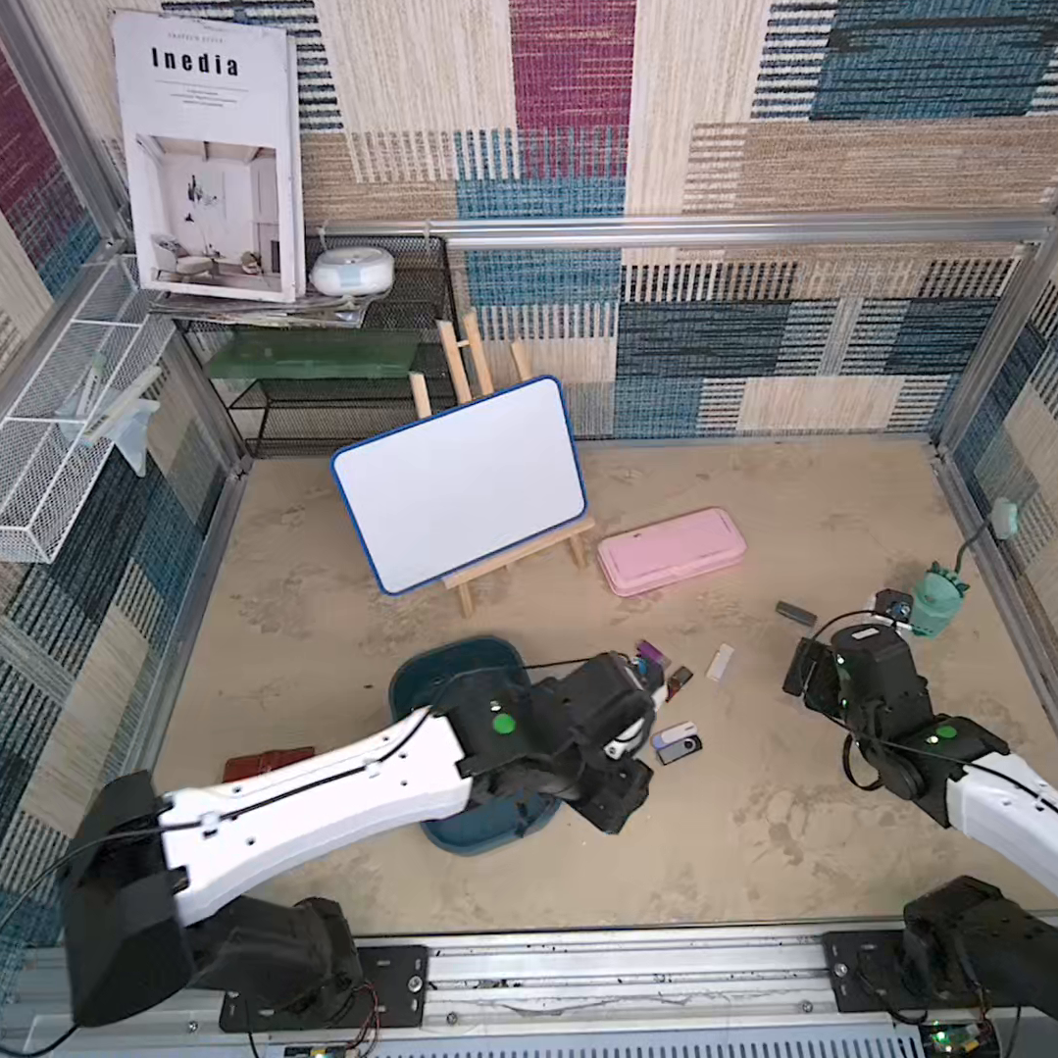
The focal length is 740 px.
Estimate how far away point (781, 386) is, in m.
1.199
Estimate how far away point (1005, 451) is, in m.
1.121
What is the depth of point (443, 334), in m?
0.866
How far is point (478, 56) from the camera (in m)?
0.806
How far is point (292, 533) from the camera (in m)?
1.136
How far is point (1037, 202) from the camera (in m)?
0.956
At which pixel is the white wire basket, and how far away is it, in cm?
(18, 499), 71.5 cm
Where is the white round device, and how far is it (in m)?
(346, 270), 0.888 m
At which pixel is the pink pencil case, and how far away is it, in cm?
(677, 548), 107.0 cm
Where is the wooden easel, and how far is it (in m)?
(461, 340), 0.872 m
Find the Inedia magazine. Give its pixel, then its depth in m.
(215, 107), 0.772 m
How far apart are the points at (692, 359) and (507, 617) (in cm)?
48.9
